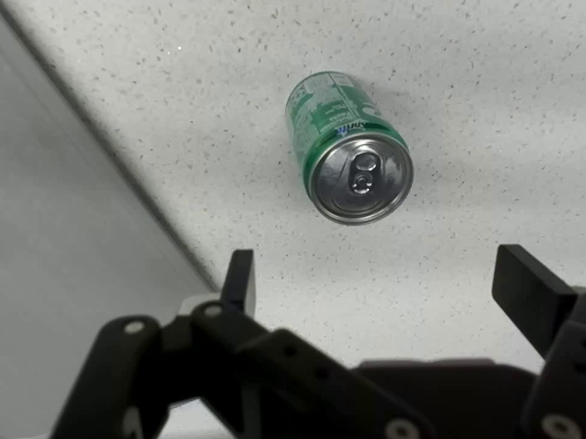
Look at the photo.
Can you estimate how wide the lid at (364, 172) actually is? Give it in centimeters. Probably around 5.3 centimeters.
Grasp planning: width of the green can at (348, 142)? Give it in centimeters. Best guess: 5.1 centimeters.
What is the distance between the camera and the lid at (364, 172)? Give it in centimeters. I'd say 22.3 centimeters.
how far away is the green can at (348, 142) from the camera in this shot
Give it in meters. It's 0.214 meters away.
